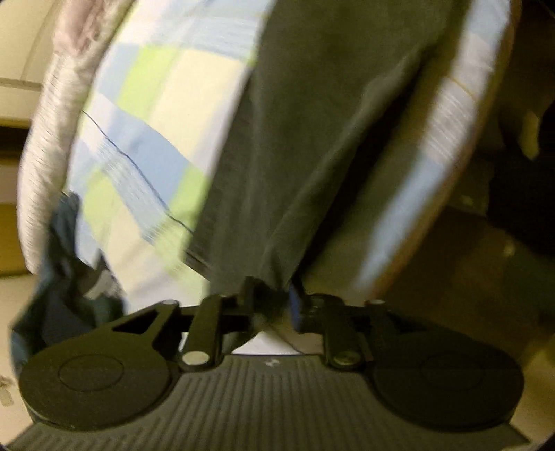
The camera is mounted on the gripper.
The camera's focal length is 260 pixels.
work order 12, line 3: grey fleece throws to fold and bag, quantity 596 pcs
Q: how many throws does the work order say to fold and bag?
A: 596 pcs
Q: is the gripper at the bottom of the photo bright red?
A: no, the gripper is black.
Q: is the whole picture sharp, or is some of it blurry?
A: some of it is blurry, including the patterned fabric and the floor area.
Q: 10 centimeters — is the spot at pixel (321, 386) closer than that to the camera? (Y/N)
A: Y.
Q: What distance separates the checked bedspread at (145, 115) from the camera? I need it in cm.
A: Around 35.9 centimeters.
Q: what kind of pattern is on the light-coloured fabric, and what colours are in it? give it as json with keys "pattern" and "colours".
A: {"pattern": "checked", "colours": ["white", "light blue", "pale green"]}
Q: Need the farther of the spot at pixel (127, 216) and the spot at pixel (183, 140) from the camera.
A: The spot at pixel (127, 216).
